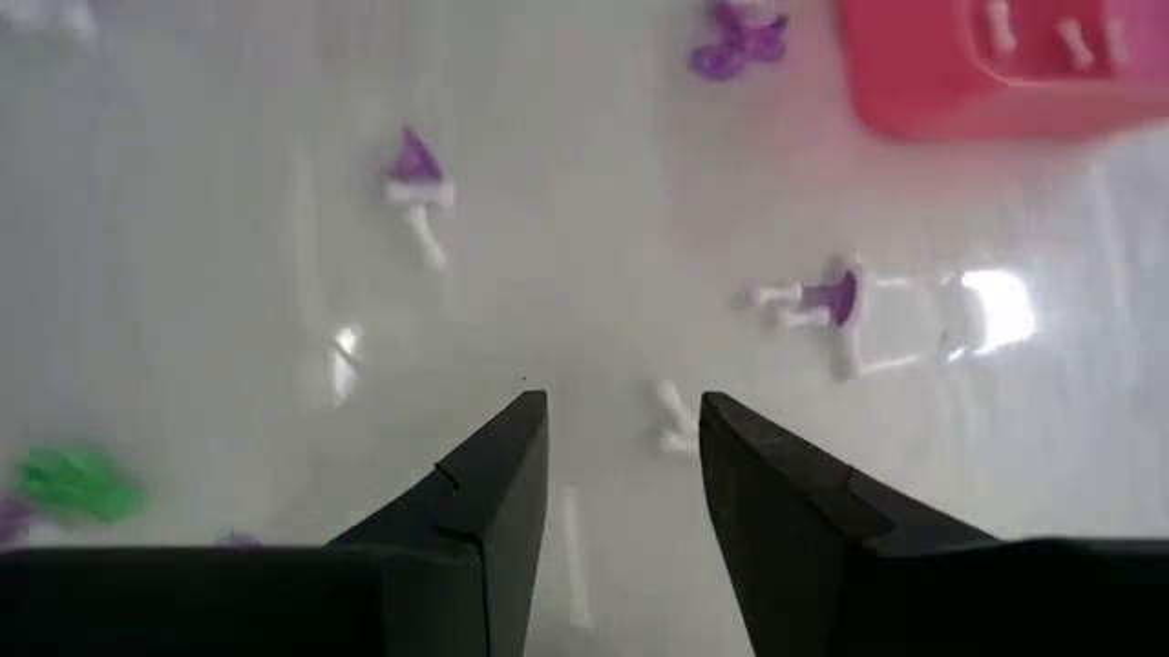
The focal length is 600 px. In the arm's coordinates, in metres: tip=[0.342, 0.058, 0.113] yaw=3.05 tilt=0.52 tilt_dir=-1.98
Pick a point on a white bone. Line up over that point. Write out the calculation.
White bone: pixel (1069, 30)
Spot straight below the gripper: (555, 413)
Offset right in the image ≈ 0.264 m
Offset up in the image ≈ 0.191 m
Image right, in the arm's axes = (cos(yaw), sin(yaw)) = (cos(3.05), sin(3.05)) = (-0.996, 0.091)
Image up, in the arm's axes = (-sin(yaw), cos(yaw)) = (-0.091, -0.996)
Move = offset right × image right + offset up × image up = 0.264 × (-0.996, 0.091) + 0.191 × (-0.091, -0.996) = (-0.280, -0.166) m
Goal = tip + move = (0.342, 0.058) + (-0.280, -0.166) = (0.062, -0.108) m
Length of the move = √((-0.280)² + (-0.166)²) = 0.326 m
Lined up already (within 0.02 m)? 0.326 ≥ 0.02, so no
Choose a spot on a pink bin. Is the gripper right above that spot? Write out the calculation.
Pink bin: pixel (943, 88)
Spot straight below the gripper: (555, 413)
Offset right in the image ≈ 0.141 m
Offset up in the image ≈ 0.121 m
Image right, in the arm's axes = (cos(yaw), sin(yaw)) = (cos(3.05), sin(3.05)) = (-0.996, 0.091)
Image up, in the arm's axes = (-sin(yaw), cos(yaw)) = (-0.091, -0.996)
Move = offset right × image right + offset up × image up = 0.141 × (-0.996, 0.091) + 0.121 × (-0.091, -0.996) = (-0.151, -0.108) m
Goal = tip + move = (0.342, 0.058) + (-0.151, -0.108) = (0.191, -0.050) m
Length of the move = √((-0.151)² + (-0.108)²) = 0.186 m
Lined up (within 0.02 m)? 0.186 ≥ 0.02, so no
